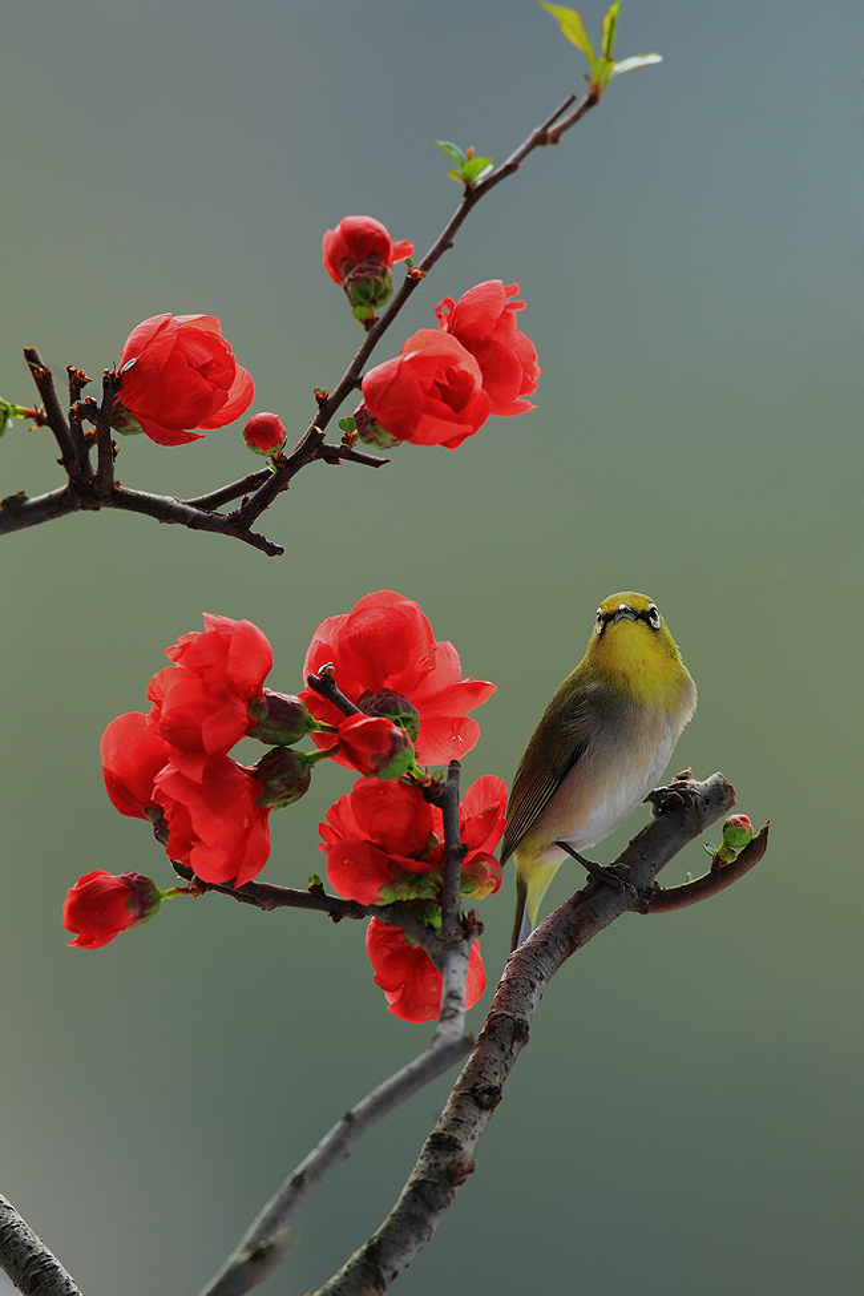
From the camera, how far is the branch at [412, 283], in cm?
35.1 centimetres
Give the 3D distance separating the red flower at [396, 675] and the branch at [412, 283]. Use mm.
104 millimetres
